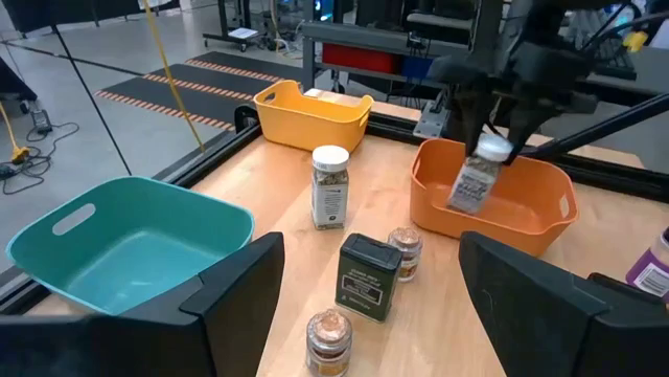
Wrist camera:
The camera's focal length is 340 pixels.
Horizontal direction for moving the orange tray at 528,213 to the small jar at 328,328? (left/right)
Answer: left
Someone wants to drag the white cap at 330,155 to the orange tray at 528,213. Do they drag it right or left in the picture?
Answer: right
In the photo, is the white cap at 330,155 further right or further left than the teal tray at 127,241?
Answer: right
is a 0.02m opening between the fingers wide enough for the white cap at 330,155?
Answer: No.
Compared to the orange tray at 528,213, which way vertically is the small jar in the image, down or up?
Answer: down
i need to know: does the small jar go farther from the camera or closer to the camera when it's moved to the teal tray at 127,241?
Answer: farther
